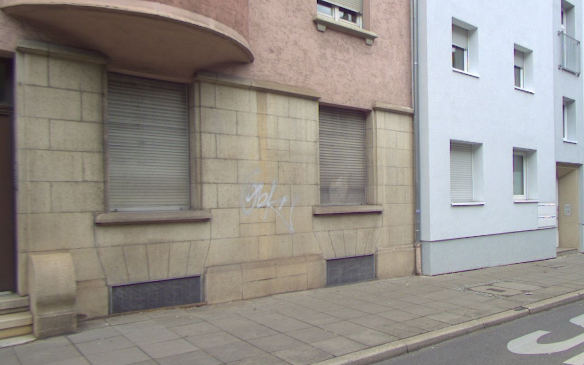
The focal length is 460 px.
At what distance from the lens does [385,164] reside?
9.48 m

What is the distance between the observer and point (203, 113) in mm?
7214

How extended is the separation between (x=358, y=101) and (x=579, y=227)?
10025mm

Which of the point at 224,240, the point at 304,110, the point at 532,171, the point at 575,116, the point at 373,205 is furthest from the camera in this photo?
the point at 575,116

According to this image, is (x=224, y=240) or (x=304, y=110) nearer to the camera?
(x=224, y=240)

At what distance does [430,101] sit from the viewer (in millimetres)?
9764

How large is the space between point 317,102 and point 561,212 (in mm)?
10599

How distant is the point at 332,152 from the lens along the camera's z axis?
8.97 m

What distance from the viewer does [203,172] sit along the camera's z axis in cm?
713

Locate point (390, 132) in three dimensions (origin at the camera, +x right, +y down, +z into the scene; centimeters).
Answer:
(206, -100, 953)

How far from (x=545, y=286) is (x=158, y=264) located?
678cm

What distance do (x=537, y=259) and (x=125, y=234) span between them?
425 inches

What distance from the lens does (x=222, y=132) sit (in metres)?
7.35

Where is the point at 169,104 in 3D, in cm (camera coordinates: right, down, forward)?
(-181, -112, 717)

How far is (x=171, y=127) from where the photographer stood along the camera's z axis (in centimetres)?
716

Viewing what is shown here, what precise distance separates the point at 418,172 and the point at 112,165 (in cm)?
605

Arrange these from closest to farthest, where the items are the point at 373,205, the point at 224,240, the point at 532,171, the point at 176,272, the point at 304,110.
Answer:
the point at 176,272
the point at 224,240
the point at 304,110
the point at 373,205
the point at 532,171

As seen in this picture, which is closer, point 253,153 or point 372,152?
point 253,153

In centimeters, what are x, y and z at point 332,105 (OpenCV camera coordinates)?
(80, -144, 904)

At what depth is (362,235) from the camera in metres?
9.02

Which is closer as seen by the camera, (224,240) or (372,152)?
(224,240)

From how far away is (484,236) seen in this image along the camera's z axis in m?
10.9

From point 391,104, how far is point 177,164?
4586mm
